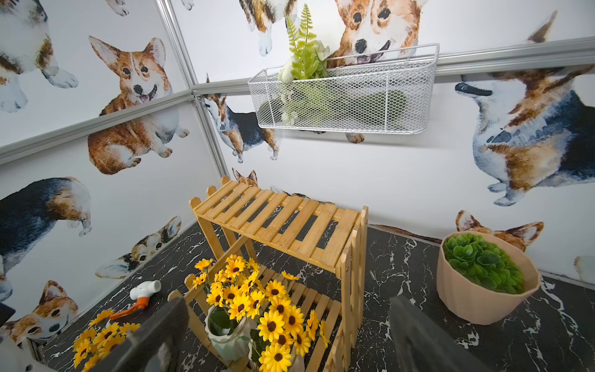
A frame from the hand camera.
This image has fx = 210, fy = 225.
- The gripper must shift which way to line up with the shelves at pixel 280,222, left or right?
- Left.
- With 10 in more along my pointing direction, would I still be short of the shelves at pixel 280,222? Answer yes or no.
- No.
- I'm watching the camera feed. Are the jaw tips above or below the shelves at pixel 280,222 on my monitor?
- Below.
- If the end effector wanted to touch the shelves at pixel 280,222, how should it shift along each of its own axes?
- 0.6 in left, 3.8 in down, 7.9 in forward.
